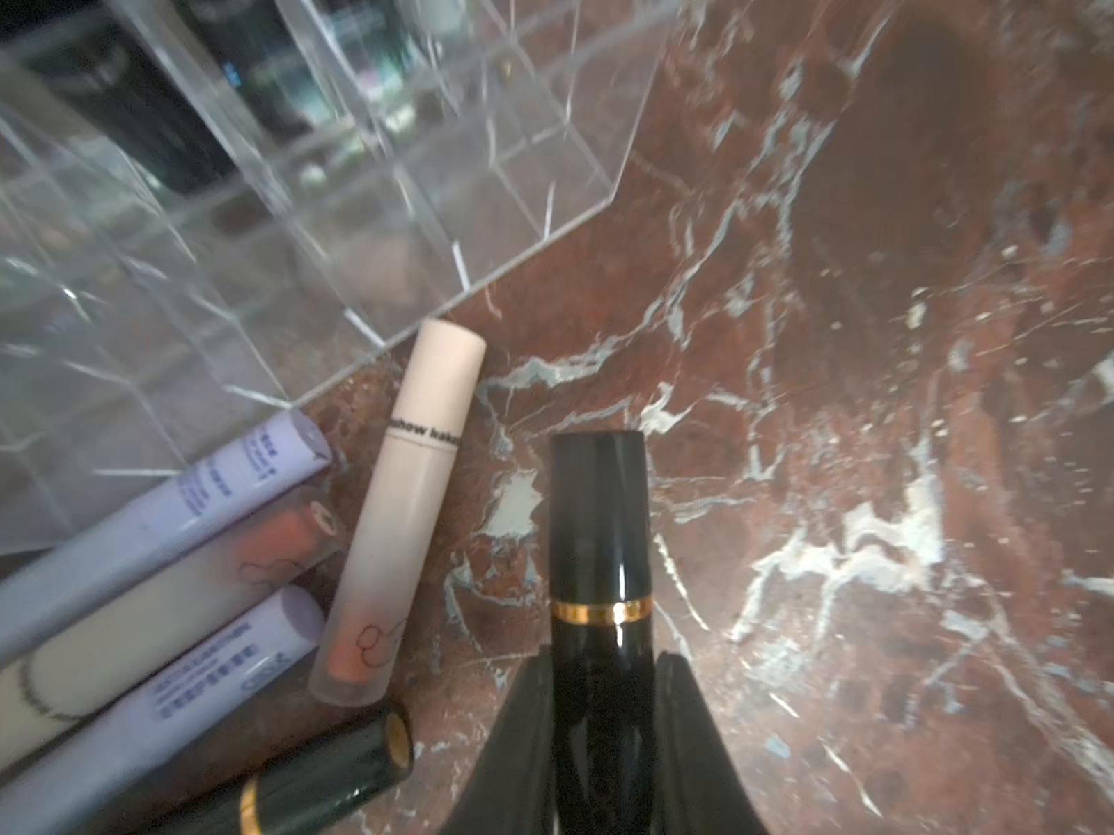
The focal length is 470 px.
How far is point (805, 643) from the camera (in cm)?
15.1
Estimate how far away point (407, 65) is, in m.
0.147
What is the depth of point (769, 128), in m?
0.171
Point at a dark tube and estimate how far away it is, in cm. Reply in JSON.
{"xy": [595, 769], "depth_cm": 7.8}
